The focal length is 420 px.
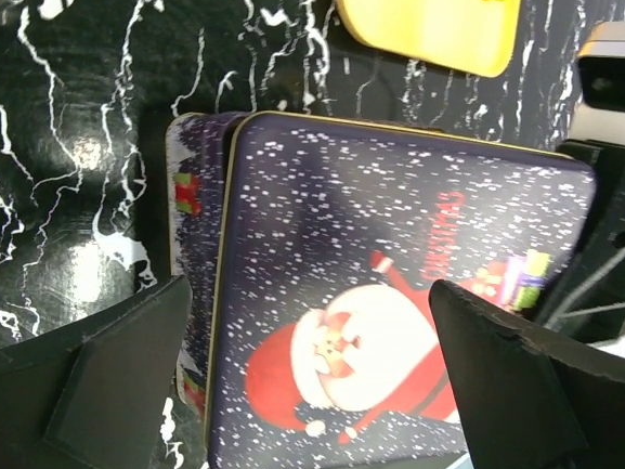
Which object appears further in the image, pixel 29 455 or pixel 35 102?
pixel 35 102

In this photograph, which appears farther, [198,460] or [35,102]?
[198,460]

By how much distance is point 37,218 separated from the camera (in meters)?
0.184

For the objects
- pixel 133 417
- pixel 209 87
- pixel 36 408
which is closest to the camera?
pixel 36 408

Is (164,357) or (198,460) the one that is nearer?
(164,357)

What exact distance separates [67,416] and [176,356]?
5.9cm

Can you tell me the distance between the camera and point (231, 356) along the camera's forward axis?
0.587 feet

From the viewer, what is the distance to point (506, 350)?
0.093 meters

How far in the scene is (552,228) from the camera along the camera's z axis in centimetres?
19.9

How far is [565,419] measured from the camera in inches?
2.78

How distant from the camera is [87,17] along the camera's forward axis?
0.593 ft

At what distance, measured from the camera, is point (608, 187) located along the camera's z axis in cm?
21.7

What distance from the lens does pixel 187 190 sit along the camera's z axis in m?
0.195

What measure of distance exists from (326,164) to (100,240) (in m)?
0.118

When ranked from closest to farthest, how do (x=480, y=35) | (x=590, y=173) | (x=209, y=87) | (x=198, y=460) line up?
(x=590, y=173) < (x=209, y=87) < (x=198, y=460) < (x=480, y=35)

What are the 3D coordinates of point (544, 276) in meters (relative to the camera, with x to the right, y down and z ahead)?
(0.115, 0.021, 0.206)

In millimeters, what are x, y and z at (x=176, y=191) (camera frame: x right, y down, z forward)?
(-66, -21, 205)

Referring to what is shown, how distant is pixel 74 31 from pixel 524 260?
0.227 metres

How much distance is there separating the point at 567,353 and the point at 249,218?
0.116 metres

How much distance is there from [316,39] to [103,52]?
0.127 meters

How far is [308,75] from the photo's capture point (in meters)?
0.262

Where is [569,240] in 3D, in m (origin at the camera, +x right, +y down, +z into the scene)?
(0.125, 0.003, 0.204)

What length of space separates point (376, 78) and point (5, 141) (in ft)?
0.745
